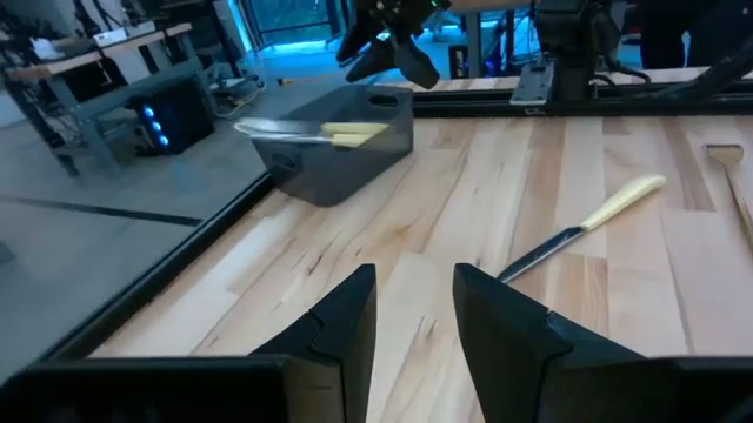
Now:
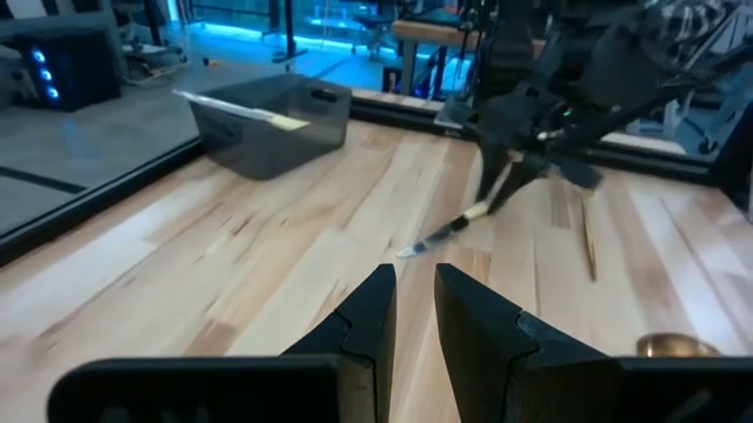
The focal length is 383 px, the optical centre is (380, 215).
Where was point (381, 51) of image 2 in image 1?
[444, 29]
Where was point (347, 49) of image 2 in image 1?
hidden
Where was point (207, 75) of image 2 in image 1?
[283, 94]
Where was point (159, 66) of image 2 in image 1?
[241, 96]
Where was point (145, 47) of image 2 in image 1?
[227, 82]
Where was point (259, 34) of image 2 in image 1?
[323, 43]
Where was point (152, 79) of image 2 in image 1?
[237, 109]
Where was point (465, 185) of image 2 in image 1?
[559, 171]
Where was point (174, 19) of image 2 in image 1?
[248, 49]
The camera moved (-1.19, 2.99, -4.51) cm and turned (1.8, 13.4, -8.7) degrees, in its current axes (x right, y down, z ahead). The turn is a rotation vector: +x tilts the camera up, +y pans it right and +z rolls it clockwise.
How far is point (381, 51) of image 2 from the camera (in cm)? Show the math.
Match in image 1: (444, 29)
Lens distortion: small
Without the rotation = (444, 29) rotated by (-1.8, -13.4, 8.7) degrees = (379, 52)
Parallax in x = 379 − 381 = -2 px, too small to triangulate
Depth ≈ 451.6 cm
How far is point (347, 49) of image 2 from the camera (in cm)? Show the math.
Match in image 1: hidden, so can't triangulate
Depth ≈ 454.3 cm
